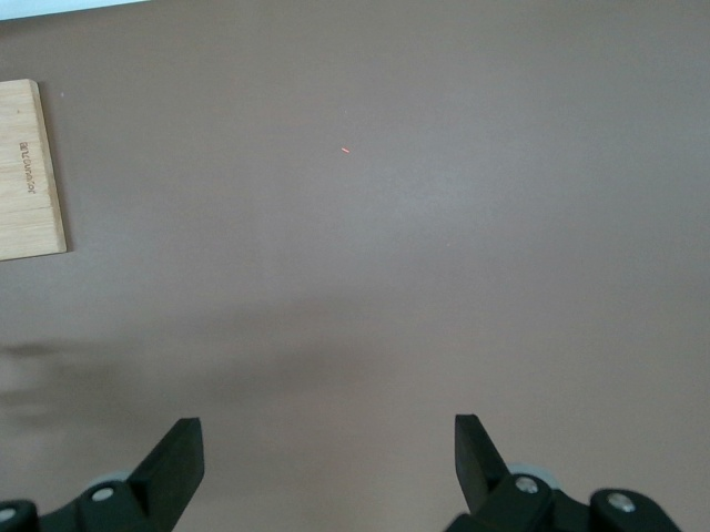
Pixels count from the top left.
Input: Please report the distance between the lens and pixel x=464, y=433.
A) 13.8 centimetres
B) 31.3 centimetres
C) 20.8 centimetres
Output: A
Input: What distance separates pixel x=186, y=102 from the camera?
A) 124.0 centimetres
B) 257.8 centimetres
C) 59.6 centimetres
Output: C
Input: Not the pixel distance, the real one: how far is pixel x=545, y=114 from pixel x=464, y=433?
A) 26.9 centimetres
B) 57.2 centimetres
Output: B
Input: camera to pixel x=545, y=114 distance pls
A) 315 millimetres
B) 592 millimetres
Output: B
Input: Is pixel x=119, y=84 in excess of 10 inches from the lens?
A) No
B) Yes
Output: B
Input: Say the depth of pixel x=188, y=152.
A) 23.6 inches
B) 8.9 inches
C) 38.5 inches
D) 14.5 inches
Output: A
